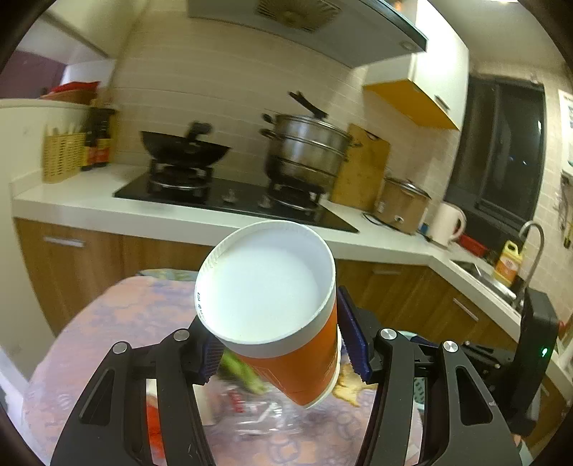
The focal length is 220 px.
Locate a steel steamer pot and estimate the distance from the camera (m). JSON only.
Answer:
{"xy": [304, 151], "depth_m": 0.655}

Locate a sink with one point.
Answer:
[480,272]

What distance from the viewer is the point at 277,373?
0.280ft

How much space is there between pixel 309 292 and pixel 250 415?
0.241m

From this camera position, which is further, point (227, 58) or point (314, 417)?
point (227, 58)

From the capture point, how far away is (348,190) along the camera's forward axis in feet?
3.738

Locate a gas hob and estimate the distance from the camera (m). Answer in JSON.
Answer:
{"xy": [229, 200], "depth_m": 0.554}

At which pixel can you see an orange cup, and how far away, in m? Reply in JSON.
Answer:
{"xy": [286, 344], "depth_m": 0.068}

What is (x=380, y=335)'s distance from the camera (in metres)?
0.072

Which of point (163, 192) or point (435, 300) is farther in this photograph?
point (435, 300)

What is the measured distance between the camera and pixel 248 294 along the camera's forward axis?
0.271 feet

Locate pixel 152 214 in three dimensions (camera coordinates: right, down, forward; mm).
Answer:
(-272, -47, 387)

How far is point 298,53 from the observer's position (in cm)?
77.5

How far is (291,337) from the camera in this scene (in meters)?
0.066

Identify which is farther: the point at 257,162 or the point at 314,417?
the point at 257,162

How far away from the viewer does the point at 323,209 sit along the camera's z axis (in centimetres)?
83.1

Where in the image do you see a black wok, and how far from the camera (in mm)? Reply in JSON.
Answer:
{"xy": [184, 148], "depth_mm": 497}

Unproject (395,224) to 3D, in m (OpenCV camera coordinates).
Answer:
(0.525, -0.062, 0.961)

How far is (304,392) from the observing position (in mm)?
109

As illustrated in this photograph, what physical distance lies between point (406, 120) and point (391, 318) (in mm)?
1169

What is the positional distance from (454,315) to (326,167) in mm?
738

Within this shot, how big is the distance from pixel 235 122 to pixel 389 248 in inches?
31.55
